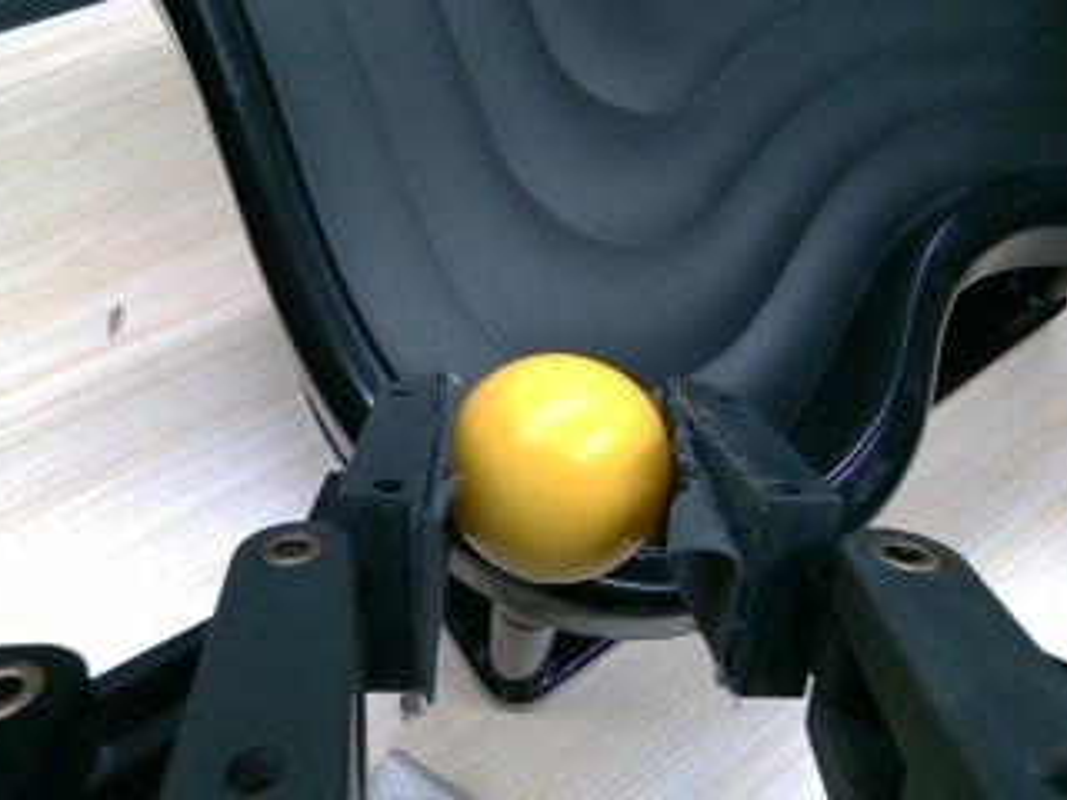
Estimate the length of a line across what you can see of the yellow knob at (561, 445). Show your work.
Physical size ~ 3.0 cm
Edge pixels: (561, 355), (561, 581)
Apparent size = 581 - 355 = 226 px
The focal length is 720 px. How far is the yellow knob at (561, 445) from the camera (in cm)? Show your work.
Depth = focal length * physical size / apparent size = 720 * 3.0 / 226 = 9.6 cm
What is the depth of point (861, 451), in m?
0.127
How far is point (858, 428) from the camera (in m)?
0.131
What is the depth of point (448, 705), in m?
0.209
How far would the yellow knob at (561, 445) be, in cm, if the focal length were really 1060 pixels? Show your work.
Depth = focal length * physical size / apparent size = 1060 * 3.0 / 226 = 14.1 cm
